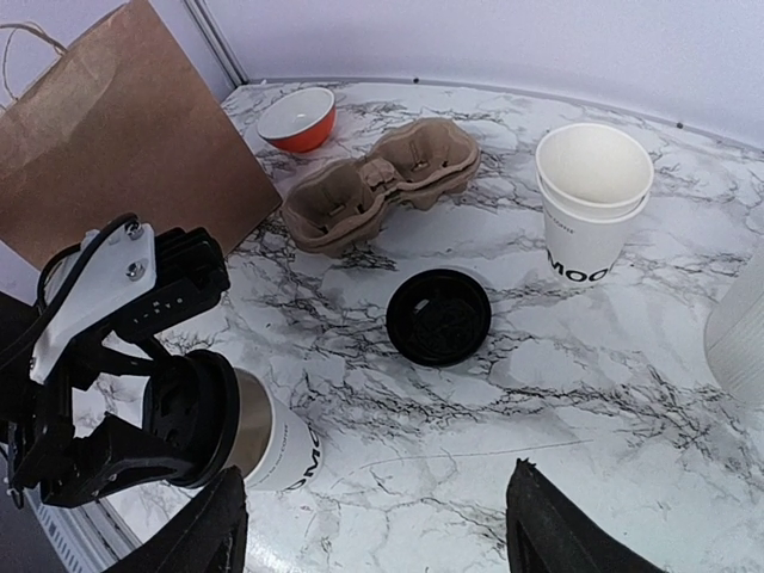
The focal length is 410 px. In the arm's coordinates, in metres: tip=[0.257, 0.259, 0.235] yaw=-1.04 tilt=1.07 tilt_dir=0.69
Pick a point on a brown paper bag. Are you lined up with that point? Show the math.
Brown paper bag: pixel (121, 130)
Spot straight below the gripper: (457, 513)
Gap right in the image ≈ -0.251 m
Gap up in the image ≈ 0.297 m
Image right, in the arm's axes = (cos(yaw), sin(yaw)) = (cos(-1.04), sin(-1.04)) = (0.506, -0.862)
Image up, in the arm's axes = (-sin(yaw), cos(yaw)) = (0.862, 0.506)
Move = gap right × image right + gap up × image up = -0.251 × (0.506, -0.862) + 0.297 × (0.862, 0.506) = (0.129, 0.367) m
Target = tip + move = (0.257, 0.259) + (0.129, 0.367) = (0.386, 0.626) m
Length of the move = √(0.129² + 0.367²) = 0.389 m
Lined up (within 0.02 m)? 0.389 ≥ 0.02, so no
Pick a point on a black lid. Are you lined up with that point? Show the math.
Black lid: pixel (438, 310)
Spot straight below the gripper: (457, 513)
Gap right in the image ≈ -0.001 m
Gap up in the image ≈ 0.174 m
Image right, in the arm's axes = (cos(yaw), sin(yaw)) = (cos(-1.04), sin(-1.04)) = (0.506, -0.862)
Image up, in the arm's axes = (-sin(yaw), cos(yaw)) = (0.862, 0.506)
Move = gap right × image right + gap up × image up = -0.001 × (0.506, -0.862) + 0.174 × (0.862, 0.506) = (0.149, 0.089) m
Target = tip + move = (0.257, 0.259) + (0.149, 0.089) = (0.406, 0.348) m
Length of the move = √(0.149² + 0.089²) = 0.174 m
Lined up (within 0.02 m)? 0.174 ≥ 0.02, so no
